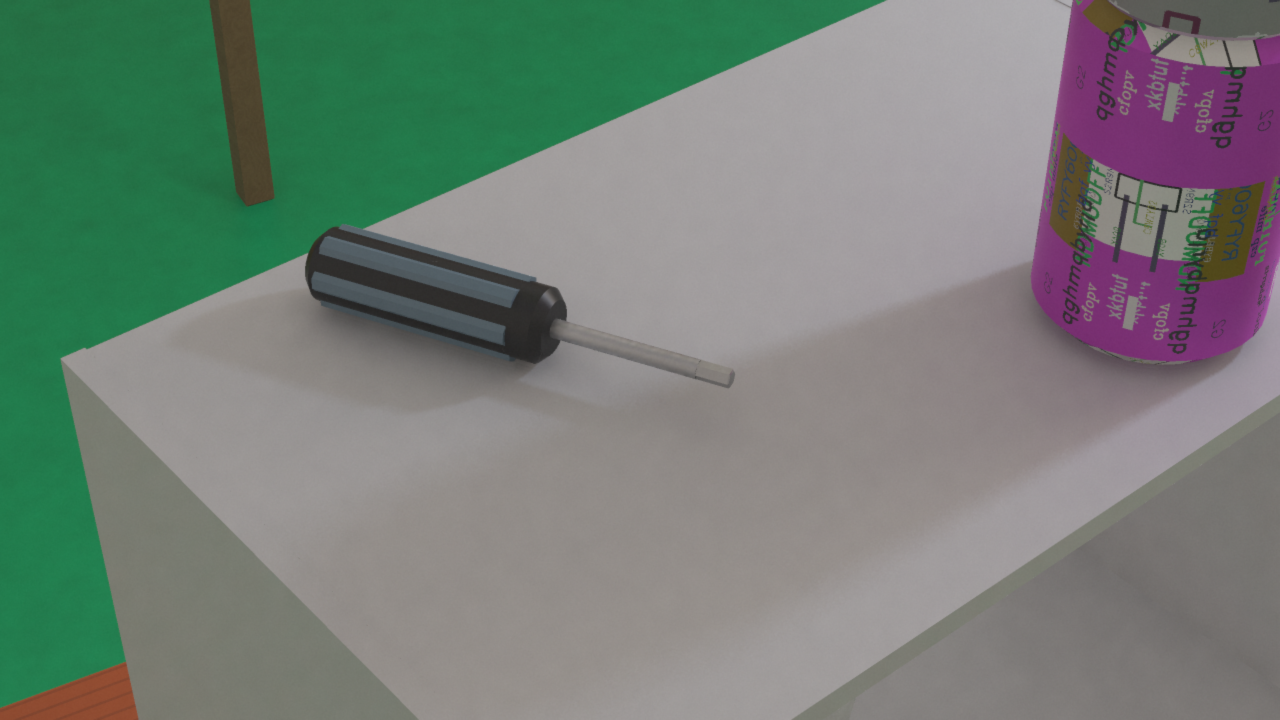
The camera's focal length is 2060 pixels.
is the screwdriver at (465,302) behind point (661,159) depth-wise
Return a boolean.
false

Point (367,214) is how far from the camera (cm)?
305.2 cm

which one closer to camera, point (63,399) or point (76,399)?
point (76,399)

